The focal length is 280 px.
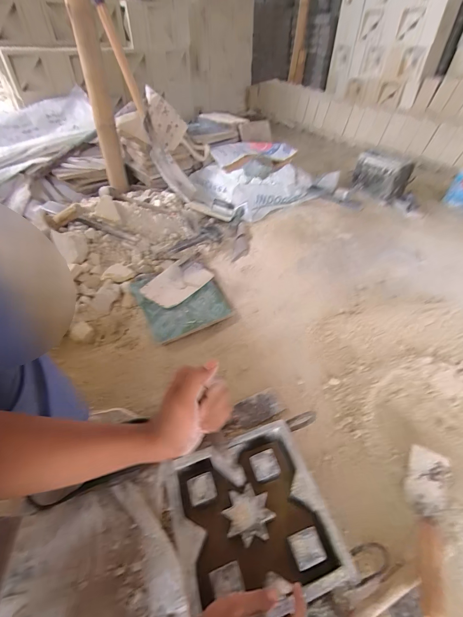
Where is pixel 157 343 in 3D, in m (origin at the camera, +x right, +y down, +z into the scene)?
(-0.217, 0.103, 0.818)

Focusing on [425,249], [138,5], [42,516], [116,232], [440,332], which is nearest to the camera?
[42,516]

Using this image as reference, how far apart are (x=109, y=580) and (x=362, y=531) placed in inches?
17.96

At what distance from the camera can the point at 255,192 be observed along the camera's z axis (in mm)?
1359

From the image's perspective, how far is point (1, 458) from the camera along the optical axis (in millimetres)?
290

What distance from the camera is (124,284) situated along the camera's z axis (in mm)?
948

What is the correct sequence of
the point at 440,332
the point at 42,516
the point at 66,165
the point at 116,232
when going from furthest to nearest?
the point at 66,165, the point at 116,232, the point at 440,332, the point at 42,516

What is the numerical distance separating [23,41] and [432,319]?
229.5cm

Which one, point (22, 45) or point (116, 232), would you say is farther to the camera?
point (22, 45)

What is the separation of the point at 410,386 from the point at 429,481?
8.10 inches

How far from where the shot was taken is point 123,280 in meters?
0.956

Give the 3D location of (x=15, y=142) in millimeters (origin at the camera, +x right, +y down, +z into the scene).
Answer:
(-1117, -855, 1430)

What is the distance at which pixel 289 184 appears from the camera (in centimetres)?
145.3

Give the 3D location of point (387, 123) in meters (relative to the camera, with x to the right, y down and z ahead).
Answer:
(1.163, -1.374, 2.062)

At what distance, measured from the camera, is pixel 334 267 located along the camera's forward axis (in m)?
1.072

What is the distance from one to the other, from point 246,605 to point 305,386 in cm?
45.3

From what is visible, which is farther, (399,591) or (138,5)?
(138,5)

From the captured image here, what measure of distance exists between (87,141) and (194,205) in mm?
700

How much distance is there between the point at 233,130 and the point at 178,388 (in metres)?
1.725

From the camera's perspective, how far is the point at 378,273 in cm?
102.9

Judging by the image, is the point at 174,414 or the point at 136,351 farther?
the point at 136,351

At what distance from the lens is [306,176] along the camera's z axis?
5.018 ft

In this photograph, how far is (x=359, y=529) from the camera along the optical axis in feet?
1.677
